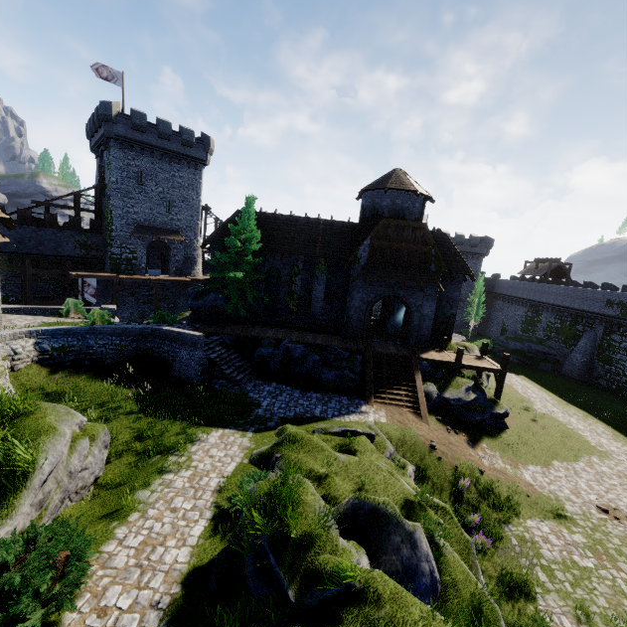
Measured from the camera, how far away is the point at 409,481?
11781 mm

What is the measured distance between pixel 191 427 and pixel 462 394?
15342 millimetres

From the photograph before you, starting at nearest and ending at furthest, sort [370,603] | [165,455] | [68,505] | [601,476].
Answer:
[370,603], [68,505], [165,455], [601,476]

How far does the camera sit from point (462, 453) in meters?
16.4

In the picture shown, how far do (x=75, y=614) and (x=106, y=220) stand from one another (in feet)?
123

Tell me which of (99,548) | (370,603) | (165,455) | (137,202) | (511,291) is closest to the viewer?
(370,603)

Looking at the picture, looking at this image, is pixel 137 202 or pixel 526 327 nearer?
pixel 137 202

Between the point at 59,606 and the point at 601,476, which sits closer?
the point at 59,606

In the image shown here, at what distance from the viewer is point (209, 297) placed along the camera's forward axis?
77.0ft

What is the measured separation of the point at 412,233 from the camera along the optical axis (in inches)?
892

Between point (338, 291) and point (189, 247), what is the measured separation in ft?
75.9

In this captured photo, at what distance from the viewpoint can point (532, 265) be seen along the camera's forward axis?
50810 millimetres

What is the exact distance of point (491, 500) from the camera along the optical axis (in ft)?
46.6

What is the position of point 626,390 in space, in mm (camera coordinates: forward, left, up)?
(31684, -31017, -7563)

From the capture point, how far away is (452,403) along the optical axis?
1897 cm

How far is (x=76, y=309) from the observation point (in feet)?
76.2

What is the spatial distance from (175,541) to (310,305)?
2028 centimetres

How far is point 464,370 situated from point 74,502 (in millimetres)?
23745

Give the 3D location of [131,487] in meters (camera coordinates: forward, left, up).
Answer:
(9.70, 5.56, -5.30)

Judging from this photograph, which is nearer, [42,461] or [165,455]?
[42,461]

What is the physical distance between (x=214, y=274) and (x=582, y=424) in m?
29.3

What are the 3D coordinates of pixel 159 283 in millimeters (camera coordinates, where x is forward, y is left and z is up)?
(38277, 18595, 3622)

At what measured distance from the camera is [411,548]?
8.18 metres
